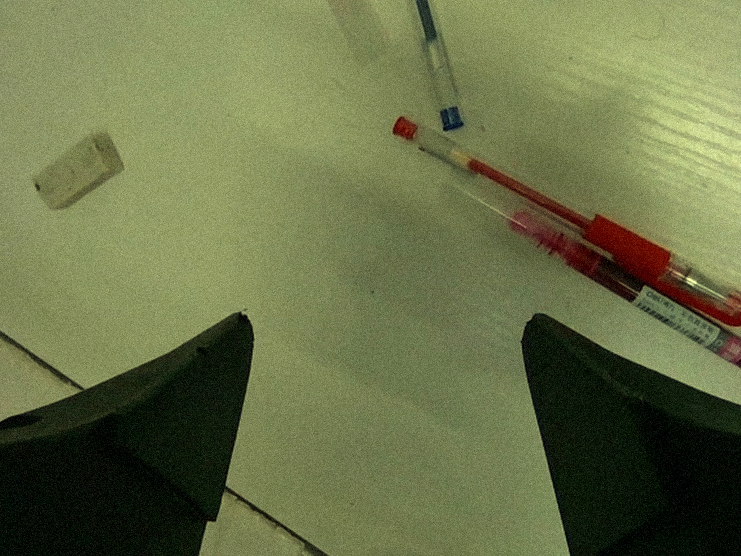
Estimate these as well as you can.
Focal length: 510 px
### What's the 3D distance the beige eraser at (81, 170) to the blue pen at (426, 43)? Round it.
19 centimeters.

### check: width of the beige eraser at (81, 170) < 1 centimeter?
No.

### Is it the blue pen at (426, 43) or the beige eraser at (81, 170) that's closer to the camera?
The blue pen.

